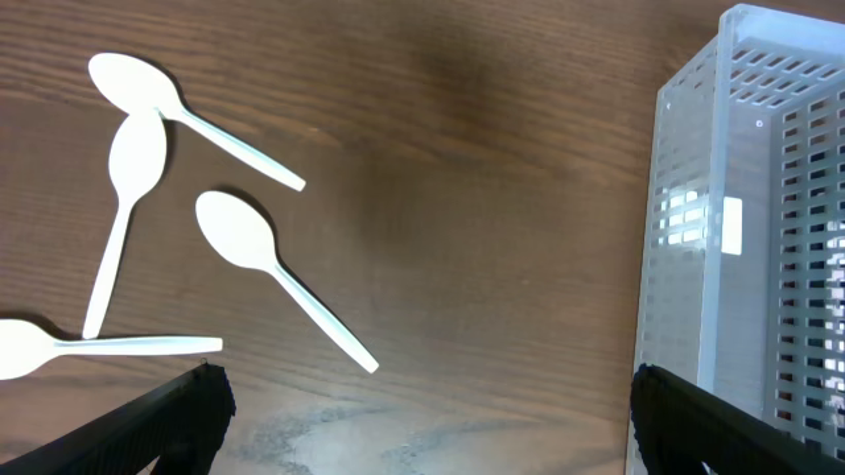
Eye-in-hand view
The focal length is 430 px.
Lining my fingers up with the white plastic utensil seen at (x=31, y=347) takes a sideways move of 0.259 meters left.
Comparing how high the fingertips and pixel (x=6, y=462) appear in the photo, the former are higher.
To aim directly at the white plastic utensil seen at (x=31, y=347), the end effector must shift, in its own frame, down.
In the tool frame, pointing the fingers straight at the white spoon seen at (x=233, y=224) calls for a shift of 0.136 meters left and 0.052 meters down.
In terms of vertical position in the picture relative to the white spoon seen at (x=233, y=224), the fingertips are further down.
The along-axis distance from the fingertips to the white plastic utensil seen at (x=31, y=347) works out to 0.147 meters.
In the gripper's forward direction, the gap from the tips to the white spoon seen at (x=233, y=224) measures 0.203 meters.
